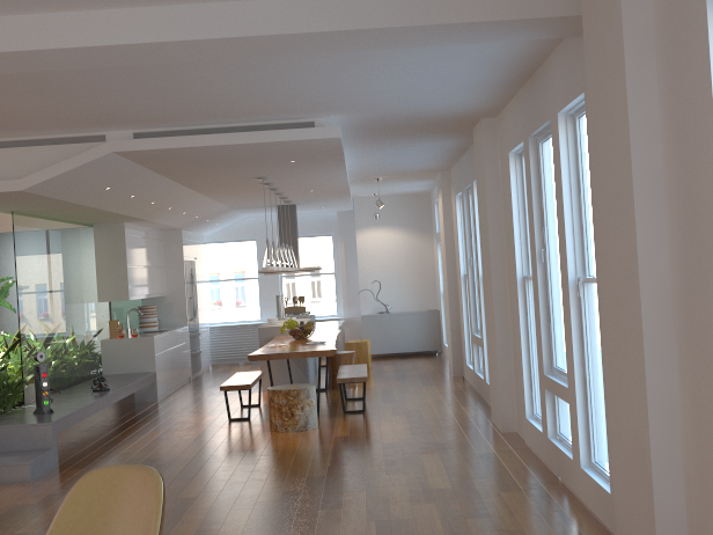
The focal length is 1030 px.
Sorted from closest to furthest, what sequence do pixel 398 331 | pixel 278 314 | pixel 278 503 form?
1. pixel 278 503
2. pixel 278 314
3. pixel 398 331

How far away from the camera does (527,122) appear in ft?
23.8

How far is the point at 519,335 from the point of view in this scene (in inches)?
326

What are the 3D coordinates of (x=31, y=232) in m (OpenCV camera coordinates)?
(-3.32, -0.36, 10.54)

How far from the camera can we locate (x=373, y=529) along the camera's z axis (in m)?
5.81

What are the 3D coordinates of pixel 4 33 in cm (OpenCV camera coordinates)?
(-169, -113, 495)

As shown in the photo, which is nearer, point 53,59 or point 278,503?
point 53,59

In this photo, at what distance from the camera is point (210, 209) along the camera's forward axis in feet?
47.1

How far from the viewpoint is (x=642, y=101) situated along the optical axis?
4.09 meters

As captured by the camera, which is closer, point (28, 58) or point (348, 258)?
point (28, 58)

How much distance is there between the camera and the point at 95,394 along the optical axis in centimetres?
1064

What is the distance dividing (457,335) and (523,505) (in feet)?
24.3

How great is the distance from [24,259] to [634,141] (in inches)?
299

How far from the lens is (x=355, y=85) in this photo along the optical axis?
6.86 m

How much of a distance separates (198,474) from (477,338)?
4.50m

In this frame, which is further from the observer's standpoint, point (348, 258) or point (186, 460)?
point (348, 258)

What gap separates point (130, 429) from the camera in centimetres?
1056

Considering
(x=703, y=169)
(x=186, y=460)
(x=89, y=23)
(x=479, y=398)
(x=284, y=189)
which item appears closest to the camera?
(x=703, y=169)

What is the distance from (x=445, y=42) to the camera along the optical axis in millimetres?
5341

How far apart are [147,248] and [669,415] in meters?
11.0

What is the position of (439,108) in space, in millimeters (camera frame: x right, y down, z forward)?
(653, -1256, 8088)

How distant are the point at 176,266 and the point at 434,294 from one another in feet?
14.9

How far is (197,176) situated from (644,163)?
6903 millimetres
